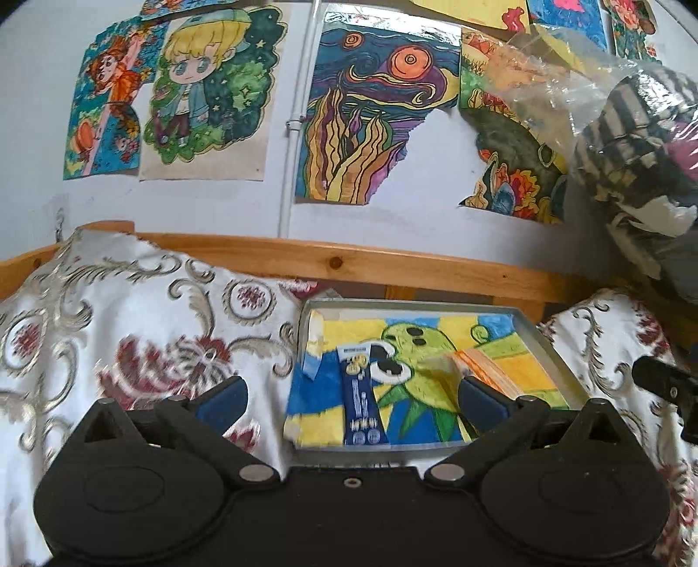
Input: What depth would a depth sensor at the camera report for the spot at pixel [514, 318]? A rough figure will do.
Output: 50 cm
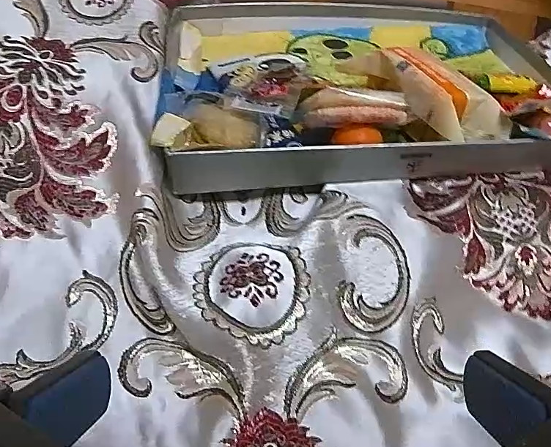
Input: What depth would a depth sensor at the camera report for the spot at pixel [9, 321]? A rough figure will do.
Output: 26 cm
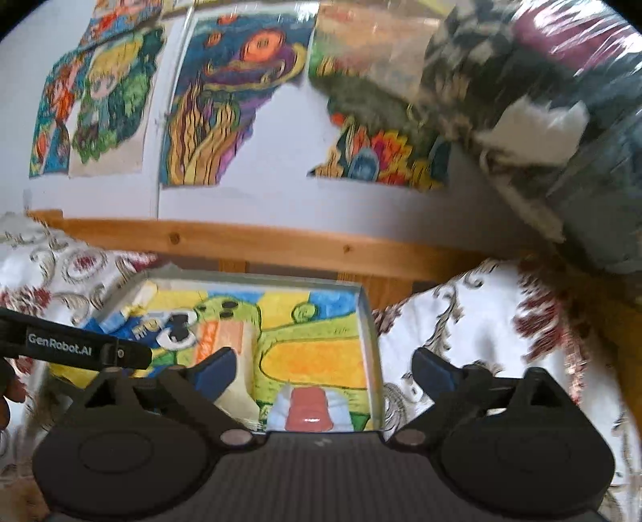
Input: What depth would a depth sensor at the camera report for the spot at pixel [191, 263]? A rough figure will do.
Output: 45 cm
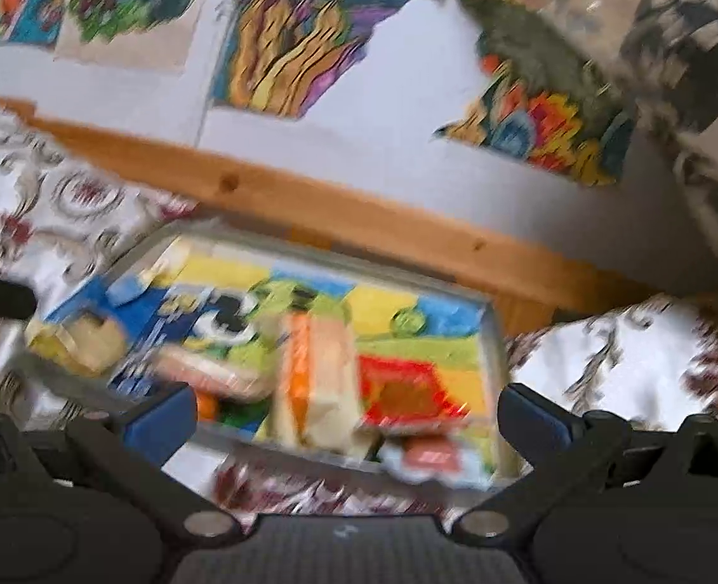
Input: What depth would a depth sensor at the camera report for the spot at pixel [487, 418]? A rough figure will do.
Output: 35 cm
